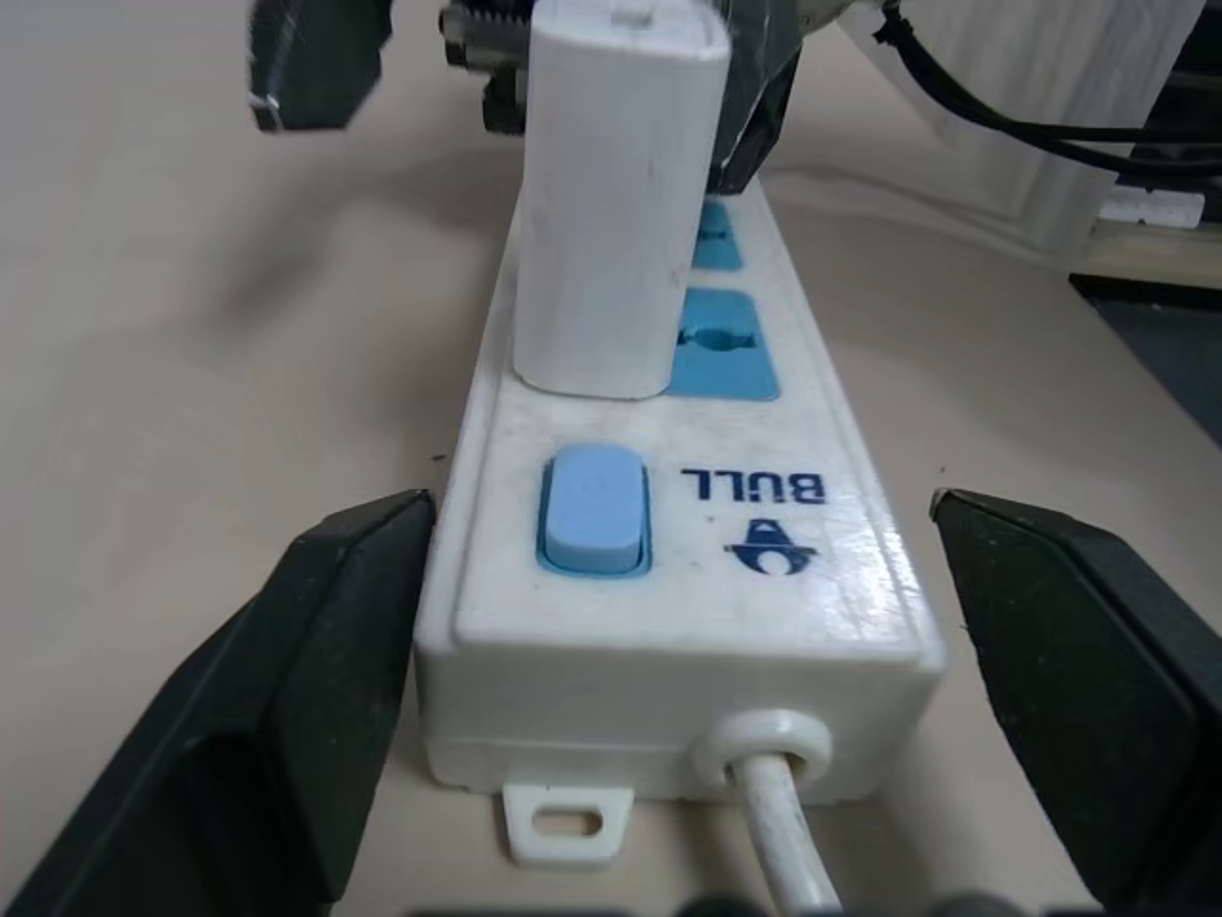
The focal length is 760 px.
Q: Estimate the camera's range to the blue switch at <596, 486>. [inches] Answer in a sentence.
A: The camera is 3.6in from the blue switch at <596, 486>.
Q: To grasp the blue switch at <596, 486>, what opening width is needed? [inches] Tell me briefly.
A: 0.5in
